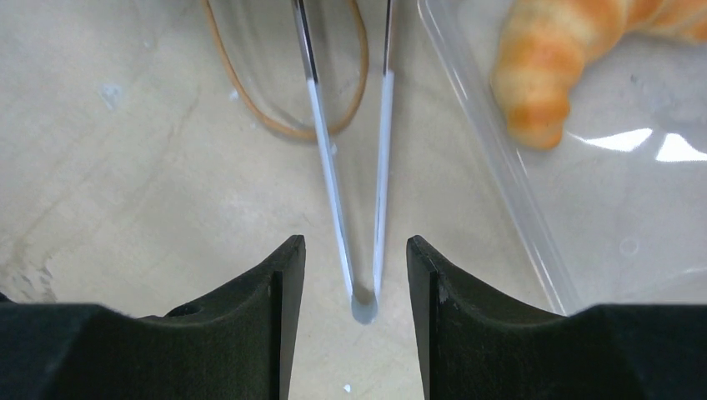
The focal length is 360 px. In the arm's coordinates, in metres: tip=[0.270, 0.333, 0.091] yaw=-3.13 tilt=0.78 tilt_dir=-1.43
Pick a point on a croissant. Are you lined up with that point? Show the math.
Croissant: pixel (560, 32)
Going straight down, the gripper lands at: (374, 214)
Error right in the image ≈ 0.090 m
Error up in the image ≈ 0.091 m
Image right, in the arm's axes = (cos(yaw), sin(yaw)) = (cos(-3.13), sin(-3.13)) = (-1.000, -0.012)
Image up, in the arm's axes = (-sin(yaw), cos(yaw)) = (0.012, -1.000)
Move = error right * image right + error up * image up = 0.090 * (-1.000, -0.012) + 0.091 * (0.012, -1.000) = (-0.089, -0.092) m
Target = tip + move = (0.270, 0.333) + (-0.089, -0.092) = (0.181, 0.241) m
Distance to move = sqrt((-0.089)^2 + (-0.092)^2) = 0.128 m
Lined up (within 0.02 m)? 0.128 >= 0.02, so no
